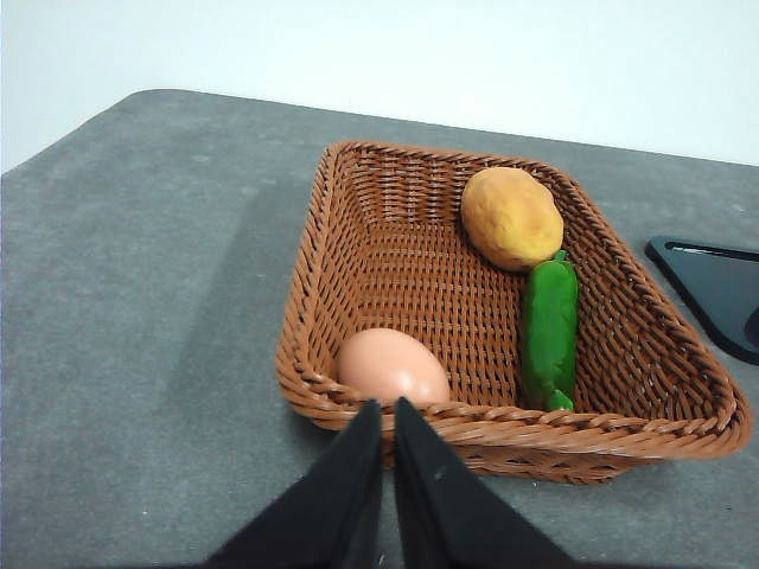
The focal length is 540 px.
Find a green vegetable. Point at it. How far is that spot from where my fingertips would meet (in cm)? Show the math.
Where the fingertips would meet: pixel (392, 414), depth ≈ 12.3 cm
Green vegetable: pixel (549, 343), depth ≈ 28.6 cm
Forward = object depth - fingertip depth = 28.6 - 12.3 = 16.3 cm
Right of the fingertips ≈ 8.5 cm
Down from the fingertips ≈ 0.1 cm
Total distance = √(forward² + right² + down²) = √(16.3² + 8.5² + 0.1²) = 18.4 cm
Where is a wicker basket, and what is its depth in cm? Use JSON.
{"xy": [388, 260], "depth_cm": 38.5}
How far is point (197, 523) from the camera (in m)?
0.22
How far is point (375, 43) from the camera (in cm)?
64.2
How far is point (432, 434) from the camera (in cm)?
10.2
